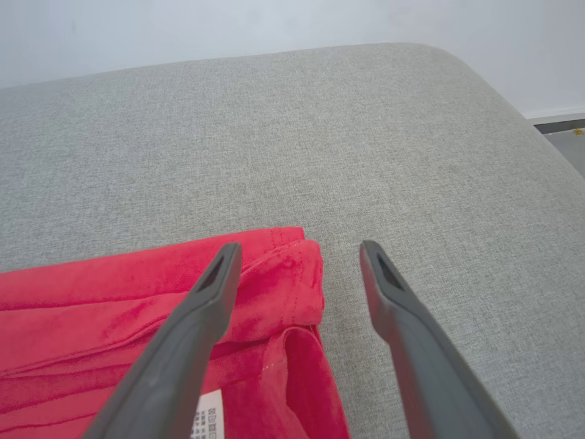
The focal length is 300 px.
Estimate the camera's range to the spot at (6, 45). Report lengths in inches. Tell me briefly.
Looking through the camera, the spot at (6, 45) is about 16.7 inches away.
Estimate the camera's range to the spot at (112, 249). Report lengths in inches. Tell me briefly.
Looking through the camera, the spot at (112, 249) is about 7.2 inches away.
Estimate the camera's range to the spot at (431, 203). Report lengths in inches. Tell me briefly.
Looking through the camera, the spot at (431, 203) is about 8.1 inches away.
Estimate the camera's range to the spot at (487, 54). Report lengths in inches. Tell me briefly.
Looking through the camera, the spot at (487, 54) is about 21.7 inches away.
Estimate the camera's range to the spot at (457, 134). Report lengths in inches. Tell me briefly.
Looking through the camera, the spot at (457, 134) is about 10.1 inches away.
Estimate the camera's range to the spot at (331, 349). Report lengths in inches. Tell me briefly.
Looking through the camera, the spot at (331, 349) is about 5.9 inches away.
